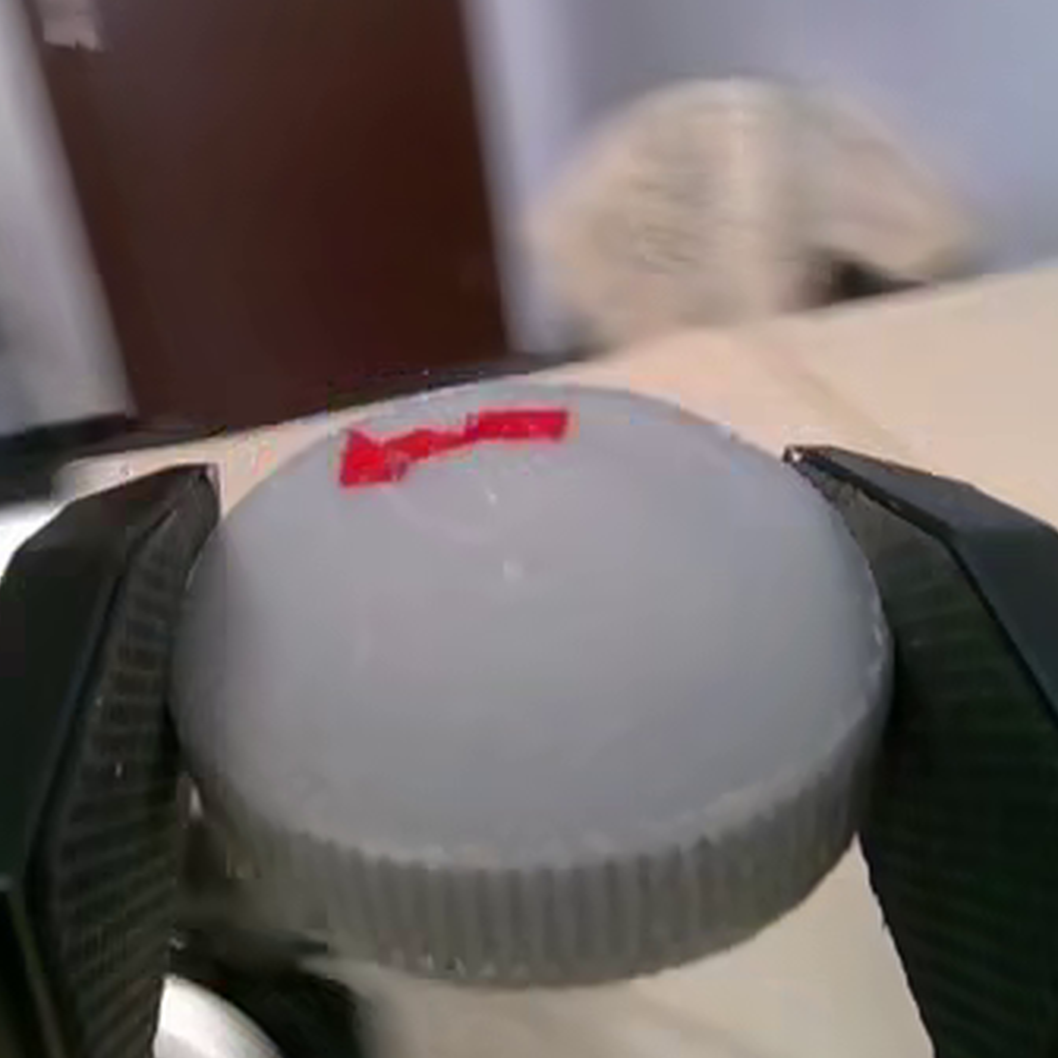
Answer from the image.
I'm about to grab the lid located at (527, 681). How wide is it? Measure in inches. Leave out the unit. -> 1.8
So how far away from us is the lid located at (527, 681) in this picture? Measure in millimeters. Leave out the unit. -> 74
